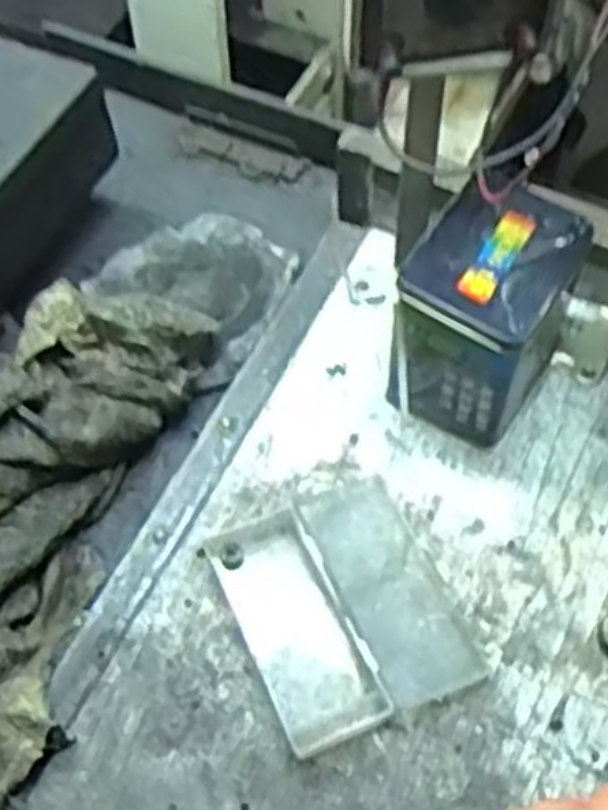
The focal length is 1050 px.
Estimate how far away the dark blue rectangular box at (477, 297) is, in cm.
74.3
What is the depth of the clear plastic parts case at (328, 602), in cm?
69.5
